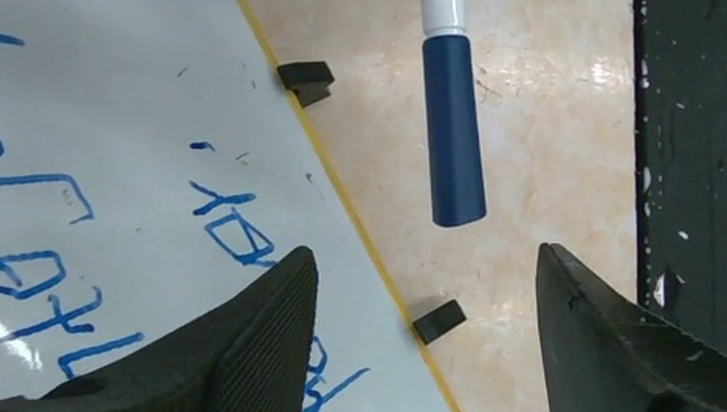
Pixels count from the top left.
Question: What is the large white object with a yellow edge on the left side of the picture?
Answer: A whiteboard

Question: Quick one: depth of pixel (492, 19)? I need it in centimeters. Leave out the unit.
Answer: 38.9

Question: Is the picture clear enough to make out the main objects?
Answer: Yes, the picture is a little soft but the main objects are easy to make out.

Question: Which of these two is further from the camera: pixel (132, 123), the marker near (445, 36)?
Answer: pixel (132, 123)

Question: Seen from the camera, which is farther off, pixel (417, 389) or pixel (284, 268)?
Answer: pixel (417, 389)

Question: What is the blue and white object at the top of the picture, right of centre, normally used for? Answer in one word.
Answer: Writing

